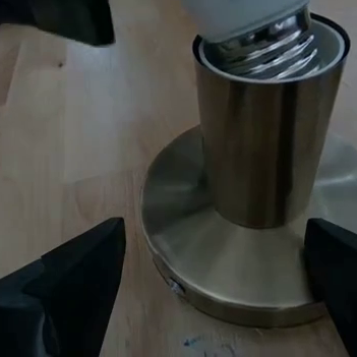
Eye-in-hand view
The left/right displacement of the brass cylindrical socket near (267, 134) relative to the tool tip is 1.3 cm right.
